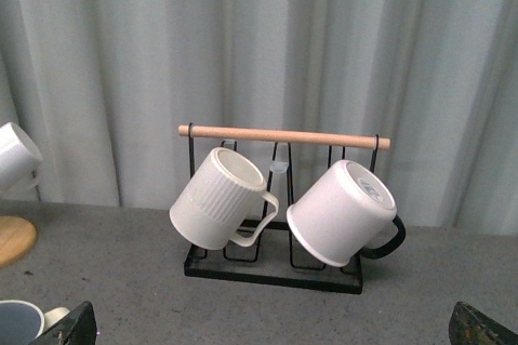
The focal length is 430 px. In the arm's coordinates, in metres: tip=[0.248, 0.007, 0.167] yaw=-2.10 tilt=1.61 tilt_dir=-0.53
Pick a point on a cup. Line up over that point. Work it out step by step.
Cup: at (226, 186)
Where the gripper would land: below the image
Offset right in the image ≈ -0.015 m
Offset up in the image ≈ 0.353 m
Image right, in the arm's axes = (cos(yaw), sin(yaw)) = (cos(-2.10), sin(-2.10)) = (-0.505, -0.863)
Image up, in the arm's axes = (-sin(yaw), cos(yaw)) = (0.863, -0.505)
Move = offset right · image right + offset up · image up = -0.015 · (-0.505, -0.863) + 0.353 · (0.863, -0.505) = (0.312, -0.165) m
New position = tip + move = (0.248, 0.007) + (0.312, -0.165) = (0.560, -0.158) m
Length of the move = √(0.312² + (-0.165)²) = 0.353 m
Lined up to begin with (within 0.02 m)? 0.353 ≥ 0.02, so no
